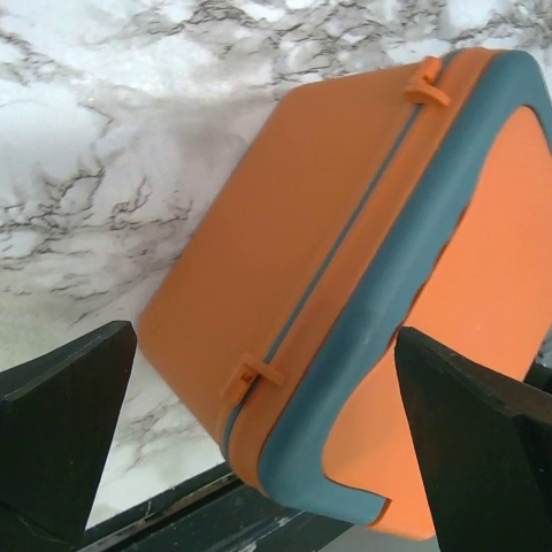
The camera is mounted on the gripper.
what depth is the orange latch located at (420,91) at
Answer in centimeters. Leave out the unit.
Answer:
18.4
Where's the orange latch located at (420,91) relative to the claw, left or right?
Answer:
right
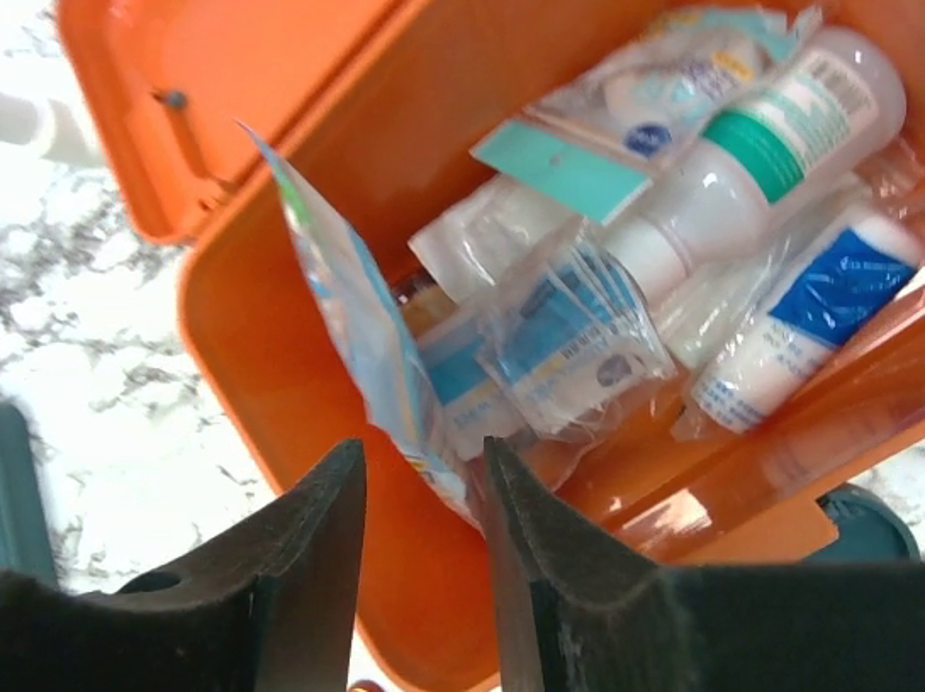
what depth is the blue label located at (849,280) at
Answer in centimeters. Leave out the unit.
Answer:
20.8
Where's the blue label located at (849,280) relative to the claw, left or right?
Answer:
right
